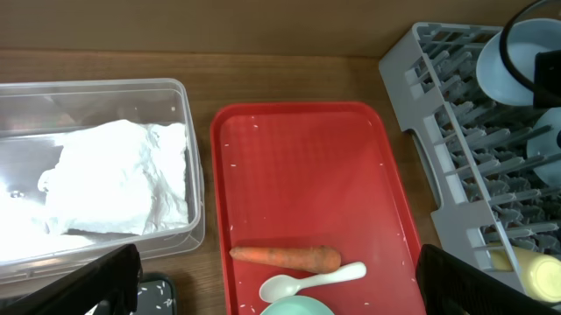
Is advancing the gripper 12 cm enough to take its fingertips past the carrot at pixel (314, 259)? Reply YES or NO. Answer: NO
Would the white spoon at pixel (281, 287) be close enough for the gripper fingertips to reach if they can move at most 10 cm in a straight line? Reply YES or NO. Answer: NO
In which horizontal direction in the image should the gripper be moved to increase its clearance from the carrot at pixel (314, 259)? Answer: left
